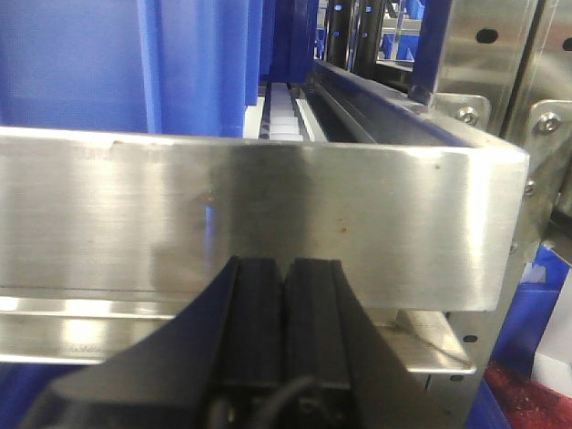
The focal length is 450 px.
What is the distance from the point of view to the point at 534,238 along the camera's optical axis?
326 mm

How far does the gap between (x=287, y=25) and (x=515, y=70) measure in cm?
45.1

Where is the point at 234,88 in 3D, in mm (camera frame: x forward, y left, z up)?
(242, 28, 69)

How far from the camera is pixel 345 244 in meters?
0.180

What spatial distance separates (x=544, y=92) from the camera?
0.928 feet

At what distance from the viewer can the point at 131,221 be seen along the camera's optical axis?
0.565ft

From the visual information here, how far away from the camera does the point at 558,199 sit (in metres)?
0.323

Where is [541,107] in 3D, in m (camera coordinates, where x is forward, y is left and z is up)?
(0.280, -0.157, 0.066)

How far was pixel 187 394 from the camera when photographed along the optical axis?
0.202 feet

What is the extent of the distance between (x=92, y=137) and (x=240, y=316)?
10.3 centimetres

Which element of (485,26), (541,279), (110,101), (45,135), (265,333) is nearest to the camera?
(265,333)

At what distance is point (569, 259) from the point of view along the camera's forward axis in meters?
0.336

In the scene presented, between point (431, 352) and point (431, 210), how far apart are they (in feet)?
0.277

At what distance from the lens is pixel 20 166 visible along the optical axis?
0.169 meters

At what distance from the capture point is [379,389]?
71 mm

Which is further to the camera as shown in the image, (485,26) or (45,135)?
(485,26)

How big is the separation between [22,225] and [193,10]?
0.365ft

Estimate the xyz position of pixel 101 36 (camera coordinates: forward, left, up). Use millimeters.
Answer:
(188, 79, 76)

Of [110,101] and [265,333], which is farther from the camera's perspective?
[110,101]

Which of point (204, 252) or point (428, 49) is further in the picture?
point (428, 49)

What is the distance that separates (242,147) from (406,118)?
0.108 m

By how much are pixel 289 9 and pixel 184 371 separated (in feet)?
2.199

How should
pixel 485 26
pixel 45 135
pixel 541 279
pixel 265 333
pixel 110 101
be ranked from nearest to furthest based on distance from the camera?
1. pixel 265 333
2. pixel 45 135
3. pixel 110 101
4. pixel 485 26
5. pixel 541 279
